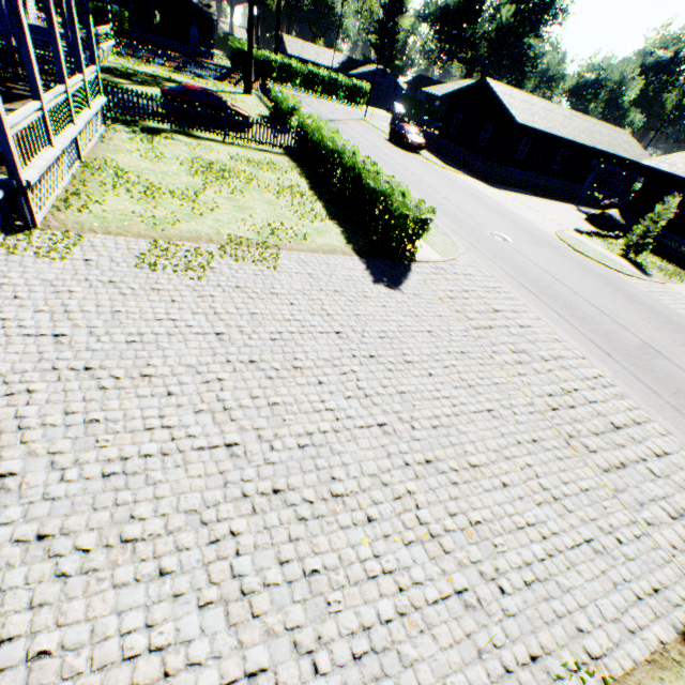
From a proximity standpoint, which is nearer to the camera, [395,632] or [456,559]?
[395,632]

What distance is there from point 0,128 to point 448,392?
10025 millimetres

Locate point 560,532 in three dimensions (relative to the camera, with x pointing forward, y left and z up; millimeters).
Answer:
(5223, -3321, -2897)

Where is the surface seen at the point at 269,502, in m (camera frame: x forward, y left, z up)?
(4.48, 0.96, -2.09)

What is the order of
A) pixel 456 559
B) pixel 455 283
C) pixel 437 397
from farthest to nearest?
1. pixel 455 283
2. pixel 437 397
3. pixel 456 559

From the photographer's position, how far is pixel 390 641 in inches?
145

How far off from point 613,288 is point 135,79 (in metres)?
32.7

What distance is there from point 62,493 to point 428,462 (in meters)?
4.93

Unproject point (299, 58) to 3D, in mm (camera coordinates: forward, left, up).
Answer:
(59125, 7483, 49055)

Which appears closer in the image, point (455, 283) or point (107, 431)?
point (107, 431)

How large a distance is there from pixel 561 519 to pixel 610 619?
1247 millimetres

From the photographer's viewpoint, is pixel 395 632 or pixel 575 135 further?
pixel 575 135

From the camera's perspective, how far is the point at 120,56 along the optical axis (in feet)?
101

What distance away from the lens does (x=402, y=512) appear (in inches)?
191

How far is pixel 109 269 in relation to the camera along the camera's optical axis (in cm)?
734

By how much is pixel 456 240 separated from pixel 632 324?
716cm

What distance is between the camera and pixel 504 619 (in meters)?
4.13

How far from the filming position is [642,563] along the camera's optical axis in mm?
5172

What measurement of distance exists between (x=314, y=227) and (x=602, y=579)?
11.3m

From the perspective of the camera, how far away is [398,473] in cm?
530

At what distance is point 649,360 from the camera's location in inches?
416

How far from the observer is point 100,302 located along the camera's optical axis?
650 centimetres

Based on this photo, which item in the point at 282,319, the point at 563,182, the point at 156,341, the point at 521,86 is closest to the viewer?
the point at 156,341
